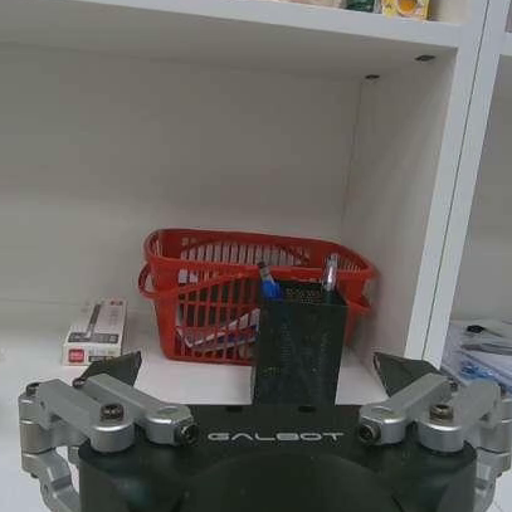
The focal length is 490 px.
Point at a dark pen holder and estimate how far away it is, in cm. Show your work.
Location: (300, 340)
Edges: (256, 340), (342, 348)
Size in the image = sqrt((342 - 256)^2 + (348 - 340)^2) = 86 px
Real size ≈ 7.2 cm
Distance = focal length * real size / size in the image = 490 * 7.2 / 86 = 41.0 cm
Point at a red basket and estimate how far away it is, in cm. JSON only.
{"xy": [203, 271], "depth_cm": 49.0}
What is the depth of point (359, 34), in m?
0.40
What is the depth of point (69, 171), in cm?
63.0
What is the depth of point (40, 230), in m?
0.64
